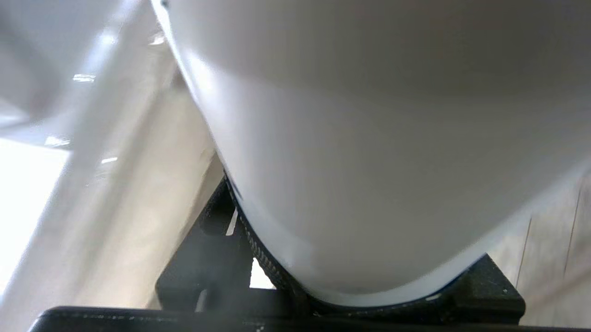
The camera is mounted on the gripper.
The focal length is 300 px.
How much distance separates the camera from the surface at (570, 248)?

540 mm

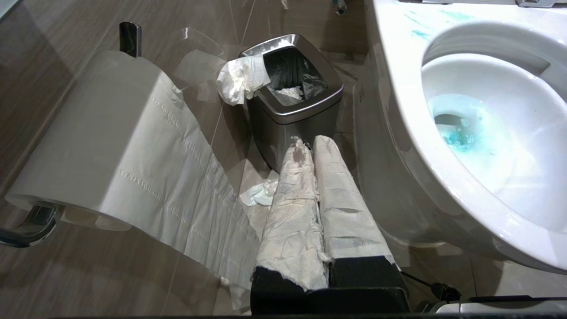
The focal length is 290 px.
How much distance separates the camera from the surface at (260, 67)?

613 mm

